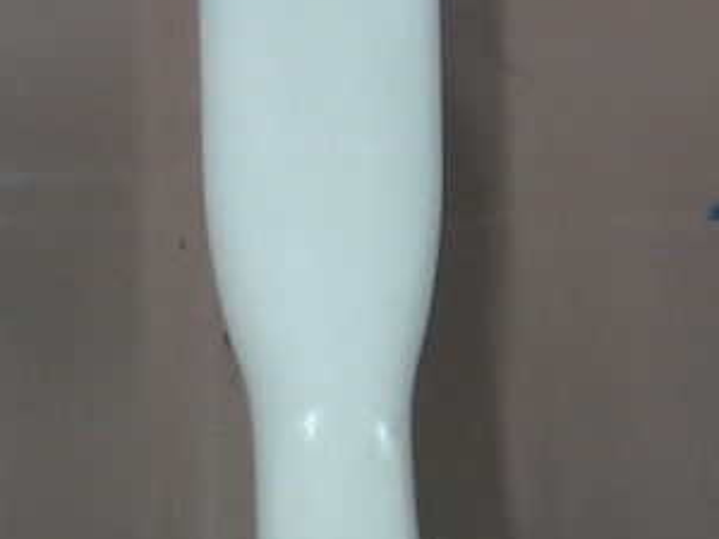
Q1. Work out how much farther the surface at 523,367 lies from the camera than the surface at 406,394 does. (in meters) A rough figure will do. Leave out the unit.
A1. 0.11

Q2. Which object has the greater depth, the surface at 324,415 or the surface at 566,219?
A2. surface at 566,219

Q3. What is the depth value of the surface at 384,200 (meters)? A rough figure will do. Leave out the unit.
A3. 0.17

